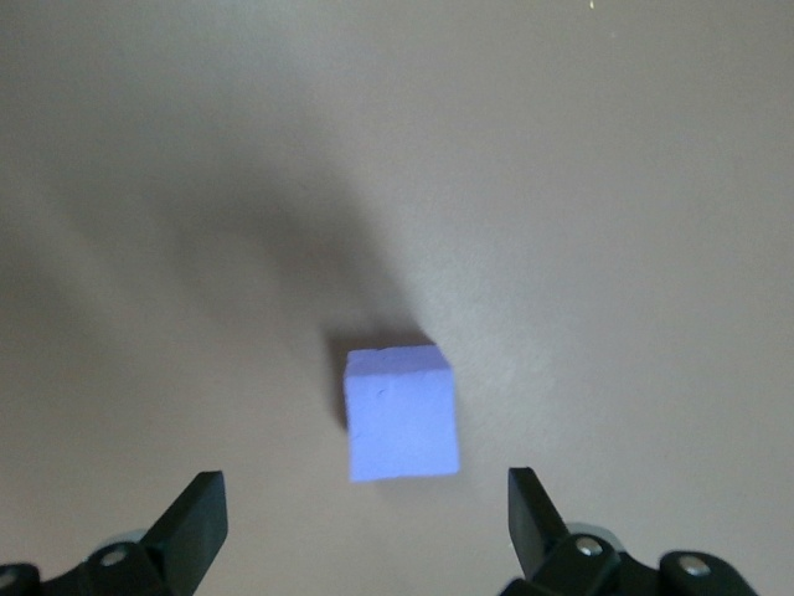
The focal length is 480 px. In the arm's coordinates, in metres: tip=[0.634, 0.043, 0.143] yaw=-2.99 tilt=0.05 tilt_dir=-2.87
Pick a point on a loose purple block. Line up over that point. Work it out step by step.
Loose purple block: pixel (400, 414)
Spot straight below the gripper: (369, 393)
Offset right in the picture ≈ 0.015 m
Offset up in the picture ≈ -0.011 m
Picture right, in the arm's axes = (cos(yaw), sin(yaw)) = (cos(-2.99), sin(-2.99)) = (-0.989, -0.151)
Picture up, in the arm's axes = (-sin(yaw), cos(yaw)) = (0.151, -0.989)
Move = offset right · picture right + offset up · picture up = 0.015 · (-0.989, -0.151) + (-0.011) · (0.151, -0.989) = (-0.016, 0.009) m
Goal = tip + move = (0.634, 0.043) + (-0.016, 0.009) = (0.618, 0.052) m
Distance to move = √((-0.016)² + 0.009²) = 0.018 m
Lined up already (within 0.02 m)? 0.018 < 0.02, so yes
